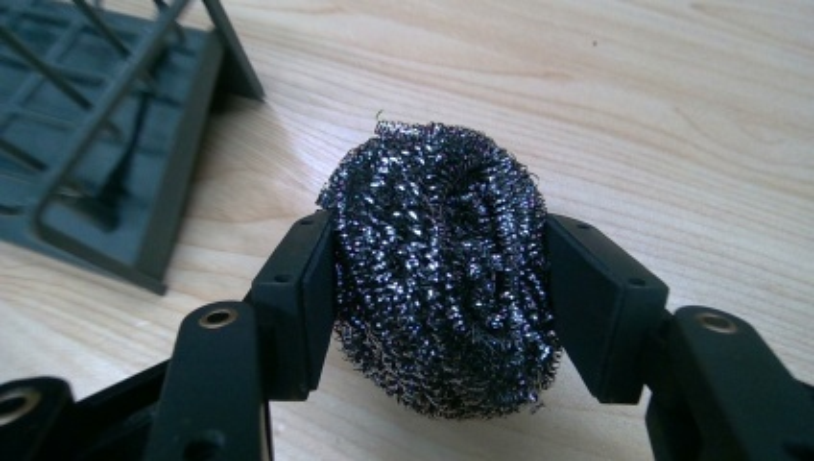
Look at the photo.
Input: Estimate the scourer's real width, not how big it looks in the image. I need it in cm. Tell me briefly.
Output: Close to 4.8cm.
Input: Looking at this picture, how long is the scourer? I need it in cm. Tell me briefly.
Output: I'd say 7.3cm.
Input: Find the depth of the scourer. I need it in cm. Tell me briefly.
Output: The depth is 9.8cm.
